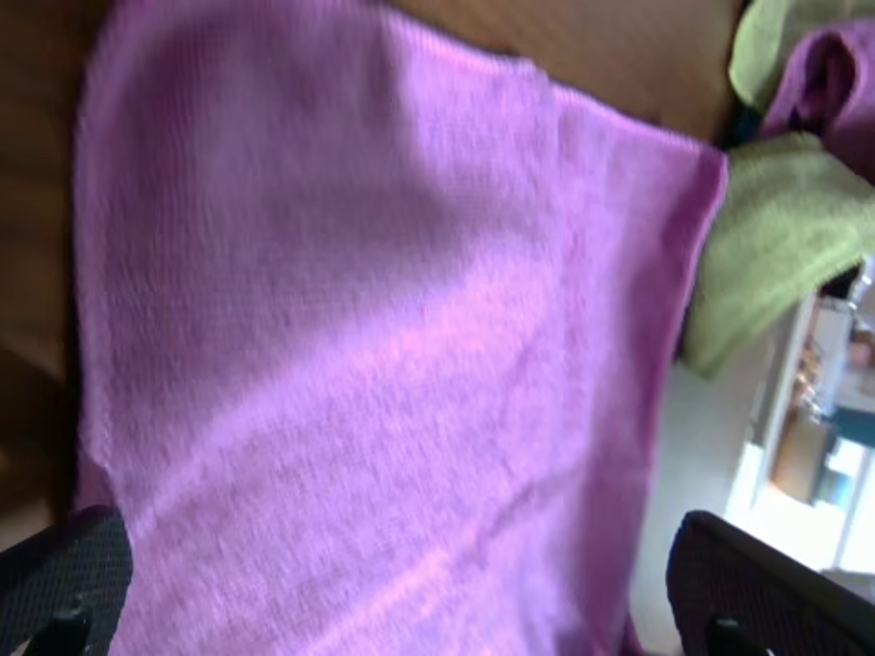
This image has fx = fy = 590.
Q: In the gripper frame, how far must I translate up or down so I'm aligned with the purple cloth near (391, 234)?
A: Up 0.027 meters.
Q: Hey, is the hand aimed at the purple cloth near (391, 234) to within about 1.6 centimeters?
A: Nope.
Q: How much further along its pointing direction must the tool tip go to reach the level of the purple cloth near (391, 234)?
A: Approximately 0.077 meters.
